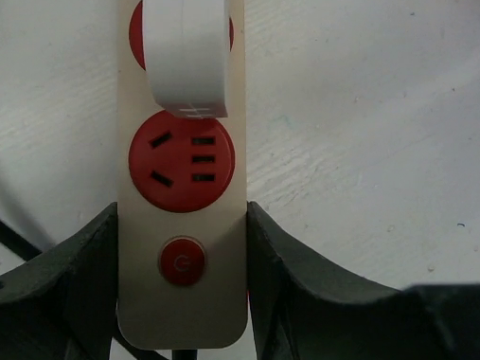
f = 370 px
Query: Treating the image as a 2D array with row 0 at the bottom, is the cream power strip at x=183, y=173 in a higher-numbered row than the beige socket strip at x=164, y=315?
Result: yes
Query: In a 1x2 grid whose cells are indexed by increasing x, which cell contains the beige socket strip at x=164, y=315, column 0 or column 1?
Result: column 0
